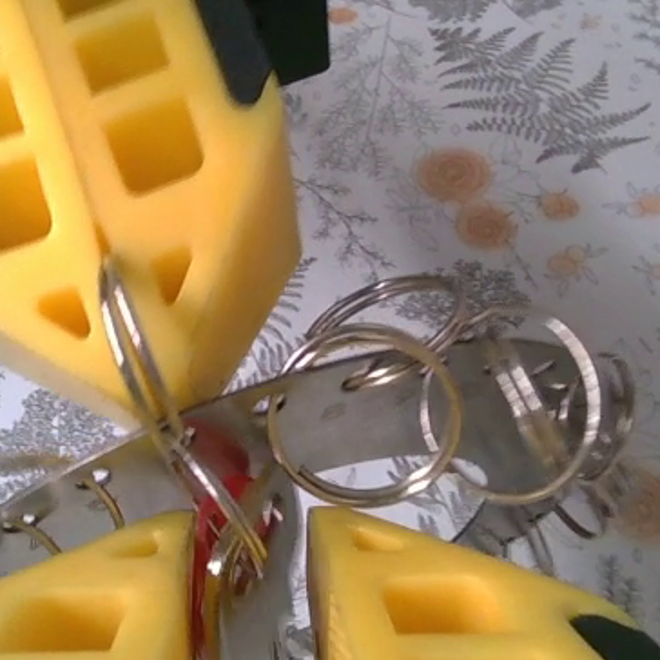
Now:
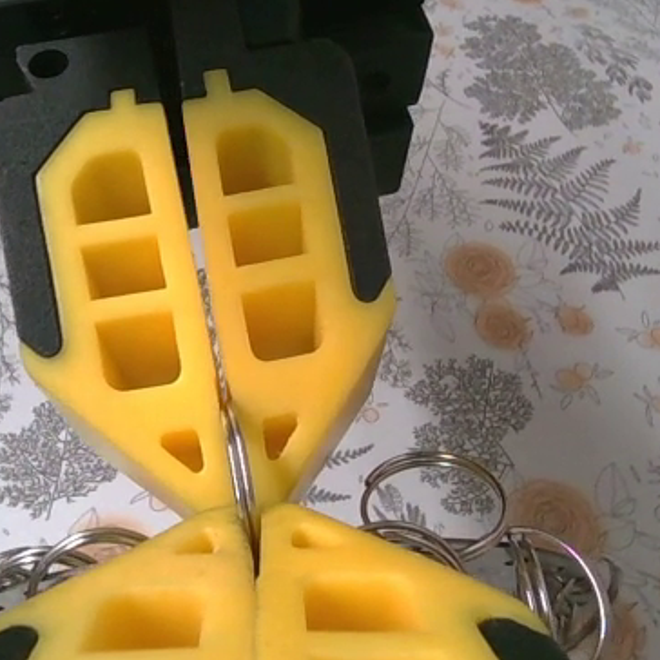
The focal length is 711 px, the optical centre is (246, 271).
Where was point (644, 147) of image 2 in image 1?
[602, 20]
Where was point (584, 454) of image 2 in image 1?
[590, 336]
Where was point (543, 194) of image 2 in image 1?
[506, 88]
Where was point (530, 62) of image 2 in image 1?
out of view
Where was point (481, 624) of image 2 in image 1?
on the gripper
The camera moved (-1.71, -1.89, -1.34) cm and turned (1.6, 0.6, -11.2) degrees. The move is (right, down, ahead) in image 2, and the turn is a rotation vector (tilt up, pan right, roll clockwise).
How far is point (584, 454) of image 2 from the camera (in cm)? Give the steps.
Match in image 1: (590, 336)
Lens distortion: small
Without the rotation = (590, 336) rotated by (-1.6, -0.6, 11.2) degrees = (561, 420)
Parallax in y = 420 - 454 = -34 px
Pixels from centre = 420 - 271 = 149 px
Depth = (focal length · move down - pixels from centre · move ahead) / parallax = (711 · (-1.89) - 149 · (-1.34)) / (-34) = (-1343.79 - (-199.66)) / (-34) = -1144.13 / (-34) = 33.7 cm
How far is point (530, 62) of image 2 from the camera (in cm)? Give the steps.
Match in image 1: out of view, so can't triangulate
Depth by eye ≈ 53.7 cm
